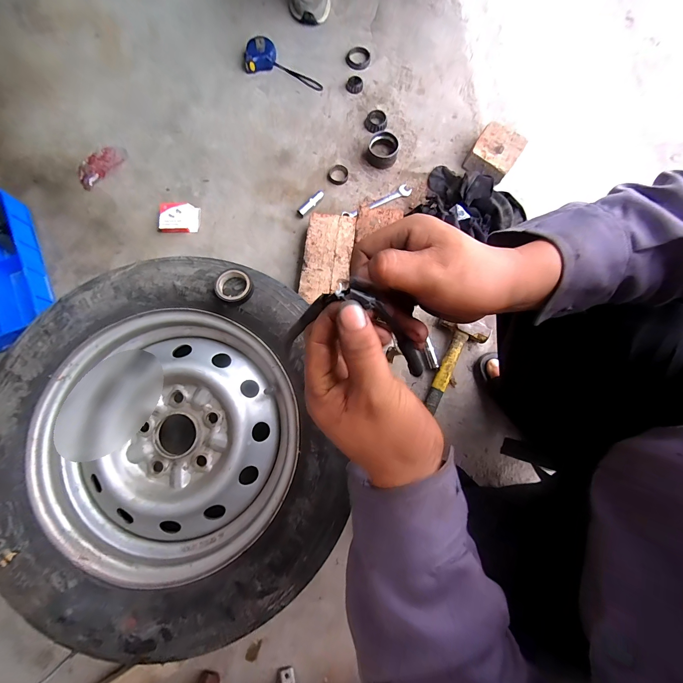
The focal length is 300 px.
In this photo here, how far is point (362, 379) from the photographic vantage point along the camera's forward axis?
0.576ft

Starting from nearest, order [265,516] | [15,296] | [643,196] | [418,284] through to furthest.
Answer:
[418,284], [643,196], [265,516], [15,296]

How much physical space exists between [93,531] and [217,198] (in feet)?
2.363

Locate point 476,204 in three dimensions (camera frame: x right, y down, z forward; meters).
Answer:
(0.319, -0.323, 0.697)

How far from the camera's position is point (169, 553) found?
45.7 centimetres

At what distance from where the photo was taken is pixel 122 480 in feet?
1.518

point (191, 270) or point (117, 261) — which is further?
point (117, 261)

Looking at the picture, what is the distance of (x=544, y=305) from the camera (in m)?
0.236

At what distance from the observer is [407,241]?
0.206m

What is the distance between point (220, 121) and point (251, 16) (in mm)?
336

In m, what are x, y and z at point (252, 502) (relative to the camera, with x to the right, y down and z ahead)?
(-0.148, 0.268, 0.491)

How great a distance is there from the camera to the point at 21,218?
0.685 m

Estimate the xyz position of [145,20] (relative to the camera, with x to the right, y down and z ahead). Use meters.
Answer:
(-0.557, -0.914, 0.840)

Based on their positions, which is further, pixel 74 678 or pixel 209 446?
pixel 74 678

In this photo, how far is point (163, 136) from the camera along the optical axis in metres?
0.760

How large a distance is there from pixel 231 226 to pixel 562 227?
70.1cm

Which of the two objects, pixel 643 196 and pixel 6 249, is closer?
pixel 643 196

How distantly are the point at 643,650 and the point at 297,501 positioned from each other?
1.187ft

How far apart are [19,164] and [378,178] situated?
2.966 feet

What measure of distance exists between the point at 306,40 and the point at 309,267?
688 millimetres

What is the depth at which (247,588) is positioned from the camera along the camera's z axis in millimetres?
408

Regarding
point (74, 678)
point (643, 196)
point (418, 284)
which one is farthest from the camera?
point (74, 678)

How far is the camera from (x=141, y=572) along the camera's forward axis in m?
0.433
